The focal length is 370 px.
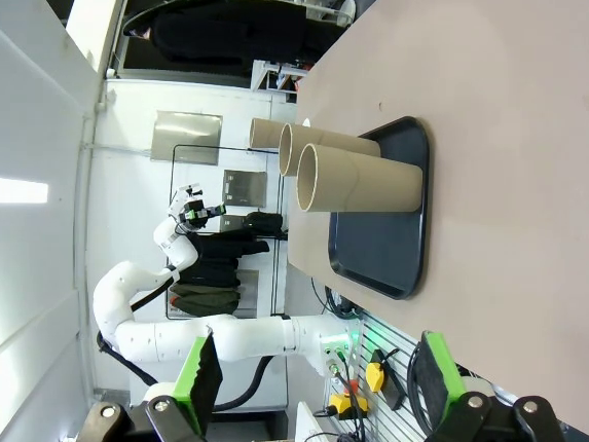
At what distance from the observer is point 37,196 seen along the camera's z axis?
8.980 feet

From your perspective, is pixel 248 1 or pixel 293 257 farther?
pixel 248 1

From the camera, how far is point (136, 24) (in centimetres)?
223.3

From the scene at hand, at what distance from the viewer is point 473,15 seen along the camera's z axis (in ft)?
1.215

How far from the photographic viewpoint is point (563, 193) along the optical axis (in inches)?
10.35

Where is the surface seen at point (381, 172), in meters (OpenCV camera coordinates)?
(0.109, -0.062, 0.457)

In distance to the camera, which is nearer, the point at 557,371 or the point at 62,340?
the point at 557,371

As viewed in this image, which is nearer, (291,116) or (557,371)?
(557,371)

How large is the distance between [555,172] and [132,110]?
4536mm

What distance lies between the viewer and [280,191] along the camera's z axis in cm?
433.9

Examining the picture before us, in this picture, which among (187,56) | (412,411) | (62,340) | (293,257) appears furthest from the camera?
(62,340)

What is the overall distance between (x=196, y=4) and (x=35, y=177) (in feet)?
6.432

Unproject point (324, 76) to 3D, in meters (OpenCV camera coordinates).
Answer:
(0.075, -0.377, 0.921)

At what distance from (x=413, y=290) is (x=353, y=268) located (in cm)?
22.0

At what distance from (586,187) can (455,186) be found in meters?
0.183

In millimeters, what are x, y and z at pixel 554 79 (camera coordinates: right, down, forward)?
(236, -133, 266)

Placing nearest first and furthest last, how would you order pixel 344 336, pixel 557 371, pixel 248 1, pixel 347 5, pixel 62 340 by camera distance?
1. pixel 557 371
2. pixel 344 336
3. pixel 248 1
4. pixel 347 5
5. pixel 62 340

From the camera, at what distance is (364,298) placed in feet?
2.088

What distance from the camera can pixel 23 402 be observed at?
7.387ft

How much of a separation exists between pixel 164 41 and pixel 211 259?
2332 mm

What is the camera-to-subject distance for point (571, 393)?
0.227 metres

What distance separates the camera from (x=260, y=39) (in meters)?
2.218

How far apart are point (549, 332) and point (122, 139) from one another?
4.504m
